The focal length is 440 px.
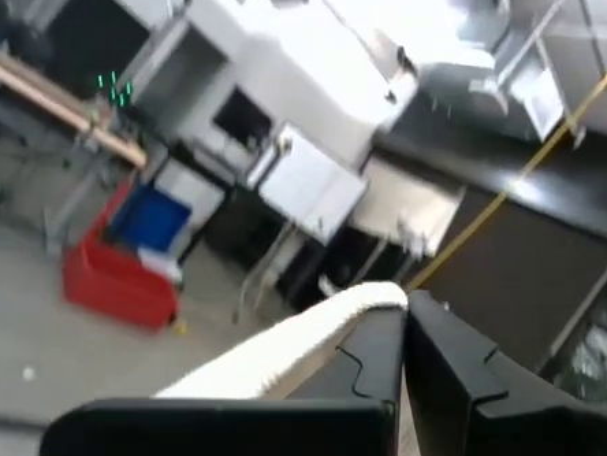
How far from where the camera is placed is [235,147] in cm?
358.4

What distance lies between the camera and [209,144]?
11.562 feet

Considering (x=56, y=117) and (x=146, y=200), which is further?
(x=146, y=200)

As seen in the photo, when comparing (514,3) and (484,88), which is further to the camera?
(484,88)

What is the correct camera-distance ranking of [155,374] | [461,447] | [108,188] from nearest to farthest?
[461,447] < [155,374] < [108,188]

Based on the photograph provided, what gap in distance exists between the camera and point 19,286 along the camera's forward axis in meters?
2.384

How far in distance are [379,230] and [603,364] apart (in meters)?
2.171

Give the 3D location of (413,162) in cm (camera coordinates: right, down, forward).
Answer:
(109.5, -64.8, 429.7)

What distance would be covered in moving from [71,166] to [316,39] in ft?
6.987

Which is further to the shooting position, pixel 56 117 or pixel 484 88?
pixel 484 88

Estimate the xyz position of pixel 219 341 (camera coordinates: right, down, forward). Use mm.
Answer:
(-624, 860, 3414)

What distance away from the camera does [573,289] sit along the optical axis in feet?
9.883

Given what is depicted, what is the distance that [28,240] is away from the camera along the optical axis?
9.480 ft

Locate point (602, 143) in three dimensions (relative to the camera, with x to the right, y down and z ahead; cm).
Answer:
(235.7, -67.2, 325.1)

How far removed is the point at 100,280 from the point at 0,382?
963 mm

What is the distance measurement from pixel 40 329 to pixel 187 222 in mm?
1812

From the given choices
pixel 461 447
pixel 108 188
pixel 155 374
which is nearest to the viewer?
pixel 461 447

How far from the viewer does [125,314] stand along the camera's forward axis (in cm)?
278.3

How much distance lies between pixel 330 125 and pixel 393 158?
77.9 centimetres

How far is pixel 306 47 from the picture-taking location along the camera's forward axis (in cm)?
375.2

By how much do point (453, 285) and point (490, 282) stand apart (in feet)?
0.986

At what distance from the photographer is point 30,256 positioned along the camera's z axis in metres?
2.728

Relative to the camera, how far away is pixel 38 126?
2.805 metres
